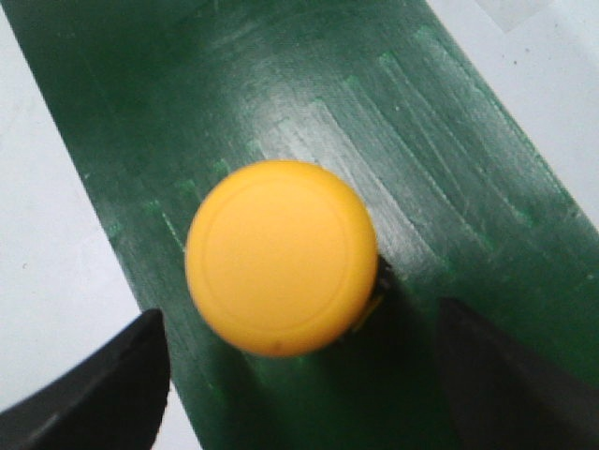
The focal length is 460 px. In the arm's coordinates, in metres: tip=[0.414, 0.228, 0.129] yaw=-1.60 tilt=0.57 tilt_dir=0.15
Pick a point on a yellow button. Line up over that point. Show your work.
Yellow button: at (282, 250)
Going straight down, the gripper lands at: (308, 341)
Offset right in the picture ~ -0.003 m
Offset up in the picture ~ 0.020 m
Picture right, in the arm's axes = (cos(yaw), sin(yaw)) = (cos(-1.60), sin(-1.60)) = (-0.029, -1.000)
Picture up, in the arm's axes = (-sin(yaw), cos(yaw)) = (1.000, -0.029)
Move = offset right * picture right + offset up * picture up = -0.003 * (-0.029, -1.000) + 0.020 * (1.000, -0.029) = (0.020, 0.002) m
New position = tip + move = (0.414, 0.228) + (0.020, 0.002) = (0.434, 0.230) m
Length of the move = sqrt(0.020**2 + 0.002**2) = 0.02010 m
Lined up before the move (within 0.02 m)? 0.02010 >= 0.02, so no
